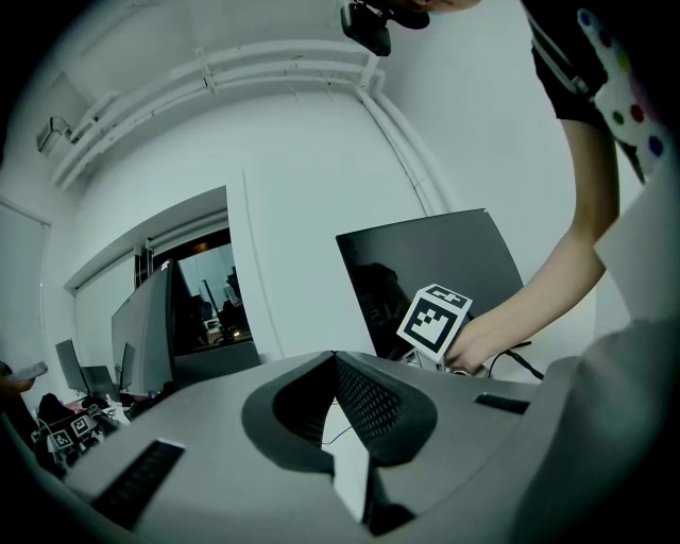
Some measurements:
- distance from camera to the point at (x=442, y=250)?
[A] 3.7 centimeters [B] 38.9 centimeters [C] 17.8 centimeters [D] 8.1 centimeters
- B
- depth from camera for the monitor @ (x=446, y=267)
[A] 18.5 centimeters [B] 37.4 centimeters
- B
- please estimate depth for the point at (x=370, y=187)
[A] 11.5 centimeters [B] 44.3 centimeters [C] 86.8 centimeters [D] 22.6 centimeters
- C
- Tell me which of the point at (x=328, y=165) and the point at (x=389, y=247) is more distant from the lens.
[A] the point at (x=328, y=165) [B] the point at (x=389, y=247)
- A
